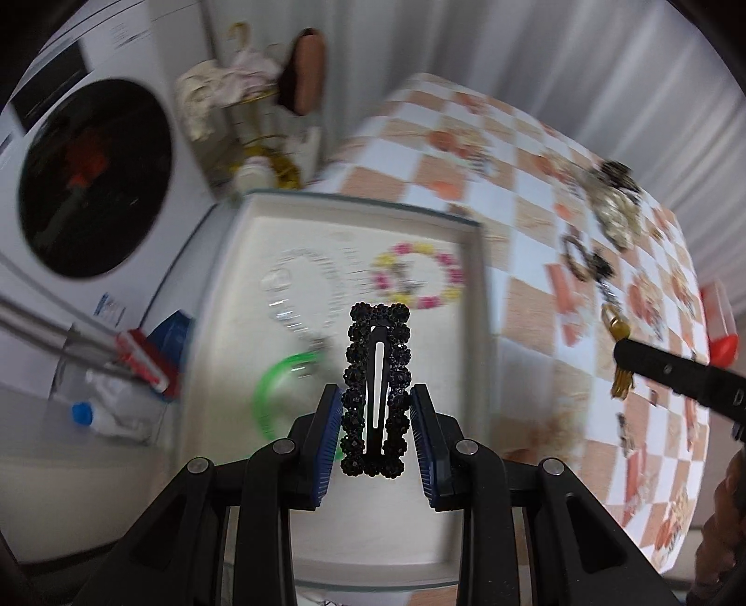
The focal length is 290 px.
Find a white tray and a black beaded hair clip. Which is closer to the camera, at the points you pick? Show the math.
White tray: pixel (376, 533), depth: about 16.9 cm
Black beaded hair clip: pixel (376, 325), depth: about 13.3 cm
Compare the depths: 13.3 < 16.9
Answer: black beaded hair clip
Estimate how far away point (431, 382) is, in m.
0.213
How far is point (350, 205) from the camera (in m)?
0.232
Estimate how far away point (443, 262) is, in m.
0.249
